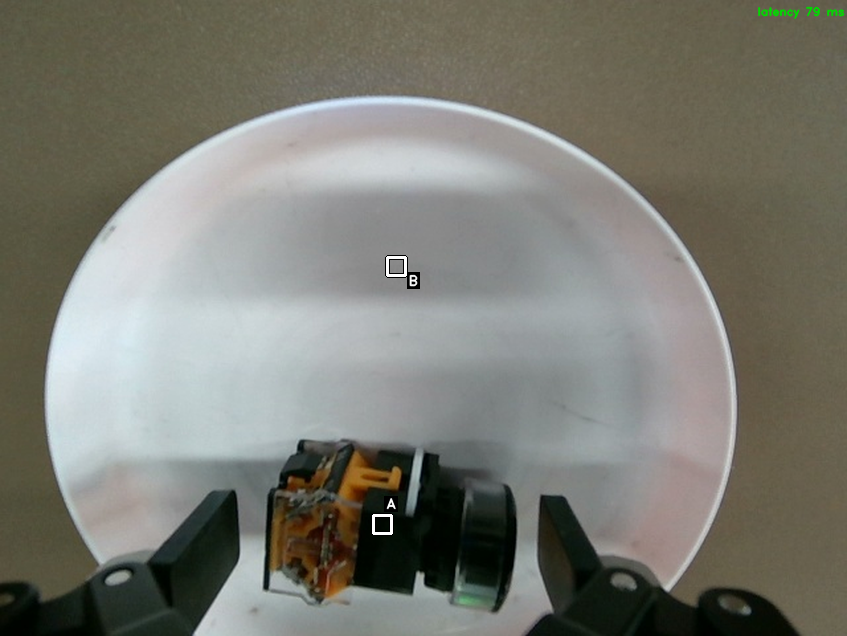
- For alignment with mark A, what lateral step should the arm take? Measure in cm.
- left: 0.1cm
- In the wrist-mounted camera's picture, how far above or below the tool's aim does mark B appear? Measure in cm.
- up: 7.7cm
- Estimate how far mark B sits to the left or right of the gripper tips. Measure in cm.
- right: 0.2cm
